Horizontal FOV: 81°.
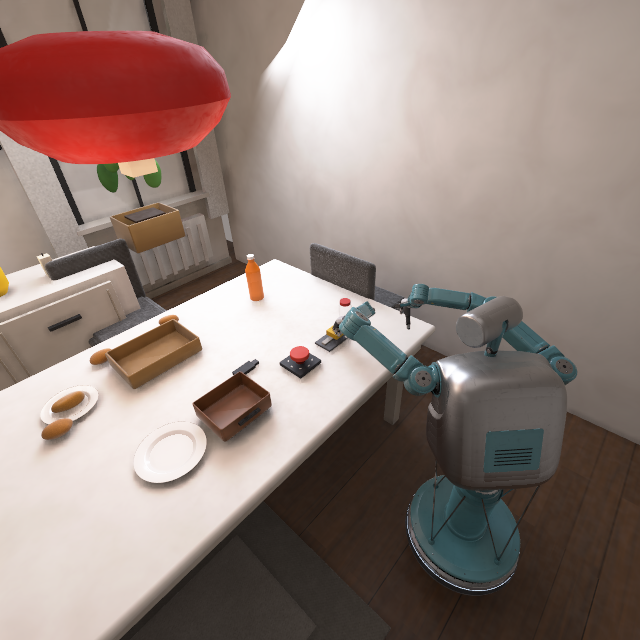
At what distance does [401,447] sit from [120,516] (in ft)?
5.011

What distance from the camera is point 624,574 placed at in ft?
5.418

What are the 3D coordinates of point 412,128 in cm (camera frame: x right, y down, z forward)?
(55.4, -114.6, 222.5)

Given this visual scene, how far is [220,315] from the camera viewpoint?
2.106 meters

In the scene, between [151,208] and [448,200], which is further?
[151,208]

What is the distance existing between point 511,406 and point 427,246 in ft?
5.277

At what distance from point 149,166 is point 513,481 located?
158.7cm

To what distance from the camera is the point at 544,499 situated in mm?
1935

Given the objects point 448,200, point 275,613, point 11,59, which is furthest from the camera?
point 448,200

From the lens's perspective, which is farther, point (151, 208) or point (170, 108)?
point (151, 208)

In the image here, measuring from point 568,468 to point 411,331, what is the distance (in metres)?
1.200

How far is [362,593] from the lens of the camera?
1.633 m

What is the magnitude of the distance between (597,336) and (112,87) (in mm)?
2427

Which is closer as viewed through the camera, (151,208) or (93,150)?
(93,150)

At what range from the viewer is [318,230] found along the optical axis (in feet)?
10.439

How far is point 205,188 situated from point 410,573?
3.377 metres

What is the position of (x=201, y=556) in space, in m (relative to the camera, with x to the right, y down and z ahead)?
(-0.368, 0.735, 1.155)

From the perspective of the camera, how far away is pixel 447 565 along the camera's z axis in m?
1.473

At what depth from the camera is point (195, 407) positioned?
1444mm

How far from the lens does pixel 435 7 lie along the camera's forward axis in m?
1.865

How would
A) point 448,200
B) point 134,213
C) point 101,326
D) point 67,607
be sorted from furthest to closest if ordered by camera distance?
point 134,213 → point 101,326 → point 448,200 → point 67,607

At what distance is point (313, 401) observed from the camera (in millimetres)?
1562

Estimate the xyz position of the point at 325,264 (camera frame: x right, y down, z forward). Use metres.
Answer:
(0.034, -0.344, 2.304)
